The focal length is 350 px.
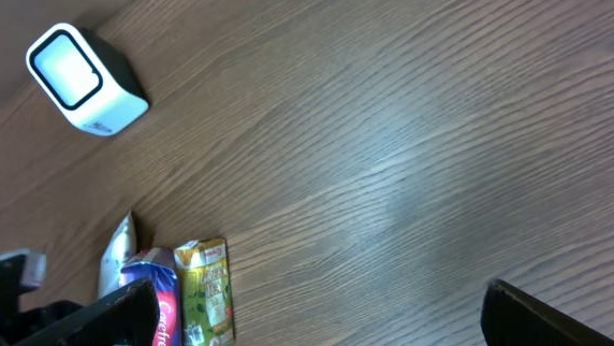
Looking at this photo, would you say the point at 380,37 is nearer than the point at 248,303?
Yes

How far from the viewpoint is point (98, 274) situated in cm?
51.8

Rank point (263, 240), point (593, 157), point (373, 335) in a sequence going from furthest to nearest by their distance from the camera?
point (263, 240) → point (373, 335) → point (593, 157)

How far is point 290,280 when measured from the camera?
1.407 feet

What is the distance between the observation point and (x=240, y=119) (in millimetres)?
455

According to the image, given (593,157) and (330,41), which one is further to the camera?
(330,41)

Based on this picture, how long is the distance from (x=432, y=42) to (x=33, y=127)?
0.611 meters

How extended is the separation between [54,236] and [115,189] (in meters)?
0.138

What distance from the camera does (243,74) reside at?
457 mm

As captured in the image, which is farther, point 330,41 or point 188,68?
point 188,68

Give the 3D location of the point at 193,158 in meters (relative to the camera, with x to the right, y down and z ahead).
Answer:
(-0.153, -0.020, 0.475)

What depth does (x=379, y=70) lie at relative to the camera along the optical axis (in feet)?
1.324

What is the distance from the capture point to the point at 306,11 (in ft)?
1.421

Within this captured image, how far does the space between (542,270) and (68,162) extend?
649mm

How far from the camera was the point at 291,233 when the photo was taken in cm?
43.0

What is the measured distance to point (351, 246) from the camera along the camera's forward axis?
16.01 inches

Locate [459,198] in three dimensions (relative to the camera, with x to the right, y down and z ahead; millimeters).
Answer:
(166, 27, 372)

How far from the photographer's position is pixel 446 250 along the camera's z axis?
1.231 ft

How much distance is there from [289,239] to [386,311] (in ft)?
0.461

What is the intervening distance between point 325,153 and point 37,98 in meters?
0.488

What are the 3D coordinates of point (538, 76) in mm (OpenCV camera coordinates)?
(242, -101, 353)

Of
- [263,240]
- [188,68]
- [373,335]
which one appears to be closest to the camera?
[373,335]
